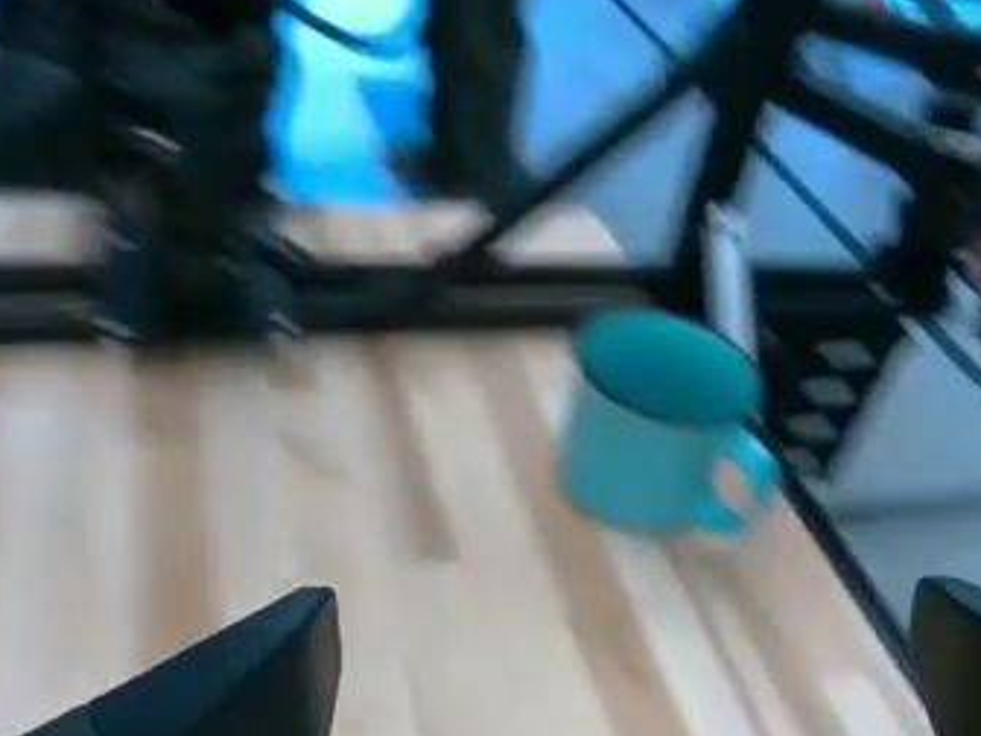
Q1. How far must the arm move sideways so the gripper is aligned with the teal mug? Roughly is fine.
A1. Around 2 inches right.

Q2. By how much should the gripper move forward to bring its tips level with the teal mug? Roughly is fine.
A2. About 16 inches, forward only.

